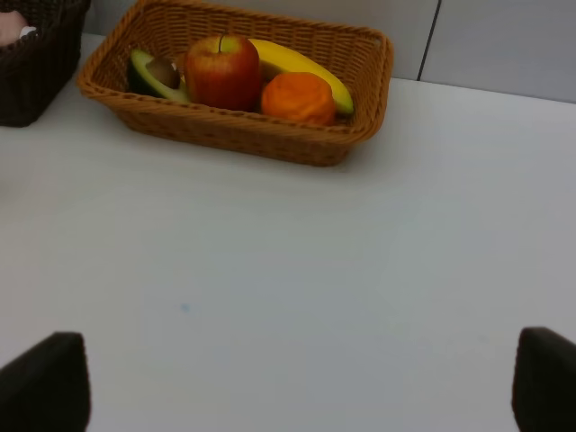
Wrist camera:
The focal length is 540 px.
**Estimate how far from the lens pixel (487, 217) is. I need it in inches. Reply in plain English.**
Pixel (487, 217) sits 20.7 inches from the camera.

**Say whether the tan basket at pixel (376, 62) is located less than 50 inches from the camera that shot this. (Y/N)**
Y

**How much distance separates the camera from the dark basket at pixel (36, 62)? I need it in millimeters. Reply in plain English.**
The dark basket at pixel (36, 62) sits 531 millimeters from the camera.

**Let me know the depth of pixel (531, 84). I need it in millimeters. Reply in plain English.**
The camera is separated from pixel (531, 84) by 652 millimeters.

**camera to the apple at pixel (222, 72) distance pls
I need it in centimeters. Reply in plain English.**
Along the camera's viewing axis, the apple at pixel (222, 72) is 52.5 centimeters out.

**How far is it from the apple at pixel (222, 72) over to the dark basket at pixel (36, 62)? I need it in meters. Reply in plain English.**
Straight-line distance, the apple at pixel (222, 72) to the dark basket at pixel (36, 62): 0.181 meters.

